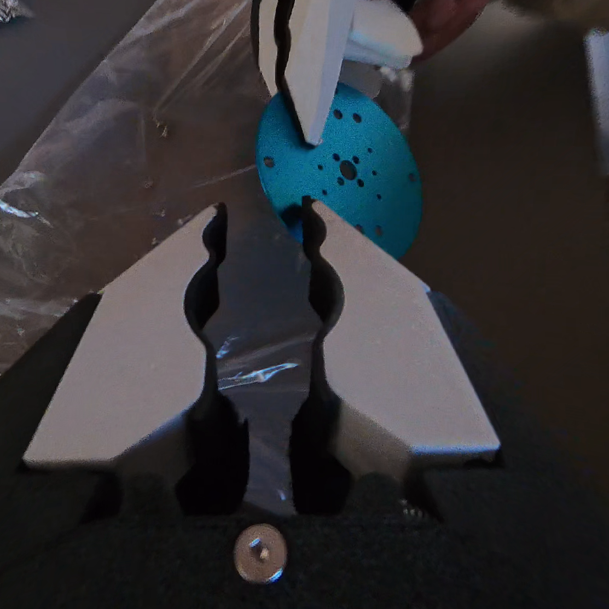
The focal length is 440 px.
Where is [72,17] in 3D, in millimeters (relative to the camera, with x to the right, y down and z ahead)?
(-133, -165, 221)

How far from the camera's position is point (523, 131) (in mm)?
313

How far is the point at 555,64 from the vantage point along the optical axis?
14.16 inches

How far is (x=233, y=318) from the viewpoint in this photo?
19.5 centimetres

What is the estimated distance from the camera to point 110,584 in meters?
0.050

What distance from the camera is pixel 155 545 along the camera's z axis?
2.10 inches

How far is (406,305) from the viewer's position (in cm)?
9.4

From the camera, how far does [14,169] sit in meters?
0.182

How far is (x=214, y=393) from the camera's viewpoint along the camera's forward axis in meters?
0.076

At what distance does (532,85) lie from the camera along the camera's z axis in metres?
0.338
